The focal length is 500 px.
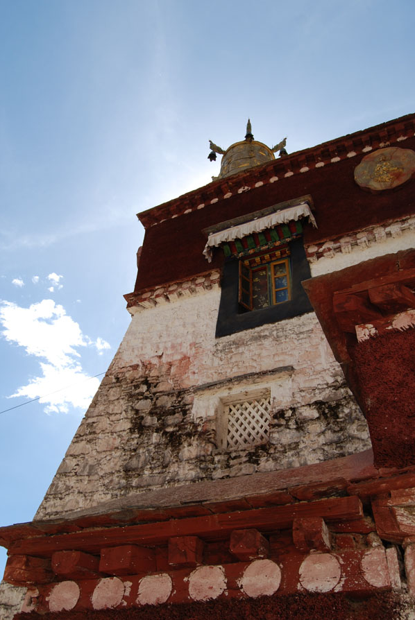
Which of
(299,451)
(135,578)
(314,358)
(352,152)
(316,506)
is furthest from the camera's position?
(352,152)

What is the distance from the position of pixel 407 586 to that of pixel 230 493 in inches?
58.2

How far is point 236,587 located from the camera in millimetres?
3759

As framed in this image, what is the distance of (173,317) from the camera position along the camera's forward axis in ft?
31.3

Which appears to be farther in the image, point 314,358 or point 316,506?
point 314,358

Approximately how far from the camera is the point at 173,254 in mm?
10988

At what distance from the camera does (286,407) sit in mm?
6812

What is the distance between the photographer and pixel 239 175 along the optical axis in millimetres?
11710

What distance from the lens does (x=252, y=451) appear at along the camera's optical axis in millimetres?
6455

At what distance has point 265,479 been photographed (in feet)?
15.0

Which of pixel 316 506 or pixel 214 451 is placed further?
pixel 214 451

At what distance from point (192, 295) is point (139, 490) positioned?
168 inches

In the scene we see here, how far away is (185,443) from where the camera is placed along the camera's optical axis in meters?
6.98

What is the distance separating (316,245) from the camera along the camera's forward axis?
932 cm

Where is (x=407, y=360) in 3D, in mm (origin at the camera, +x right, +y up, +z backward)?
(1515, -388, -3837)

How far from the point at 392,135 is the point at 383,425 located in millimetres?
8737

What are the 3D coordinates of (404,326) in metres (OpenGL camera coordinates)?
(1.57, -0.14, -4.03)

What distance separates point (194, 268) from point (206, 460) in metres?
4.66

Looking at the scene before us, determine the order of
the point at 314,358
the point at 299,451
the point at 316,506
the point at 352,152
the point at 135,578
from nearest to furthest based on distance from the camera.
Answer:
the point at 316,506 < the point at 135,578 < the point at 299,451 < the point at 314,358 < the point at 352,152

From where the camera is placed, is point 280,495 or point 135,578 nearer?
point 280,495

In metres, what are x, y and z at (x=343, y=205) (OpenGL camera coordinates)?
(2.63, 2.01, -9.78)

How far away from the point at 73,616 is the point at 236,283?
638 cm

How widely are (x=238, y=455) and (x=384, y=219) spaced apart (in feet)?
16.8
